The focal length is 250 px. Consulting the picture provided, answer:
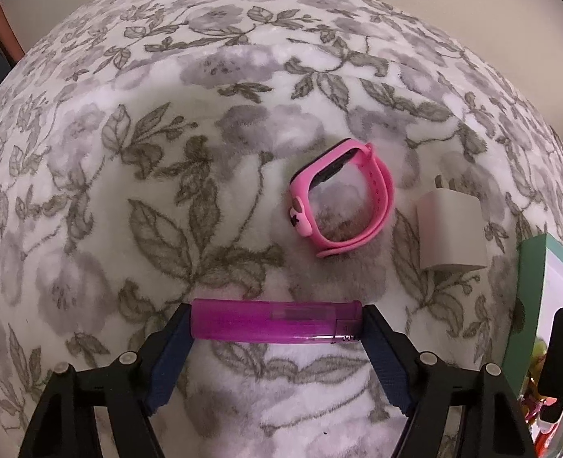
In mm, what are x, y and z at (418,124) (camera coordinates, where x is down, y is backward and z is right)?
(-63, -125, 81)

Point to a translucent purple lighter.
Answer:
[272,322]

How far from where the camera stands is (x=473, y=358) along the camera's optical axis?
0.091 m

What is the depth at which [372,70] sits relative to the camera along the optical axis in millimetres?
137

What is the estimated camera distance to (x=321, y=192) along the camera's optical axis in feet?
0.358

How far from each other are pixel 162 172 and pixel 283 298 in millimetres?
80

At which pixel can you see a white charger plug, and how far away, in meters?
[450,233], 0.094 meters

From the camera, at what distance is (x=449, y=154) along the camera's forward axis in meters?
0.121

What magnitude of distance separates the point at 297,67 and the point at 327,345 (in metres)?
0.151

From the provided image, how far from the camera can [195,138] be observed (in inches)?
4.45

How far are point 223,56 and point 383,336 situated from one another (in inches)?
6.94

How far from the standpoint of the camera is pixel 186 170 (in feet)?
0.354

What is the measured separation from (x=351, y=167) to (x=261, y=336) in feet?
0.278

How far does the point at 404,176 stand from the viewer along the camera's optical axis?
11.4cm

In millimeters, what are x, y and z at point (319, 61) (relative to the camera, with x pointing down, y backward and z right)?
(-109, -135, 25)

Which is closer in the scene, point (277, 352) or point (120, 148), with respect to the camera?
point (277, 352)

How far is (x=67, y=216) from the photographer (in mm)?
97

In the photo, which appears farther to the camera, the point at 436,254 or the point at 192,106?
the point at 192,106

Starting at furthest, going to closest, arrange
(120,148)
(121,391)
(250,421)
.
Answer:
(120,148)
(250,421)
(121,391)

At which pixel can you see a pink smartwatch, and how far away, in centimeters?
(341, 202), 10.8 centimeters
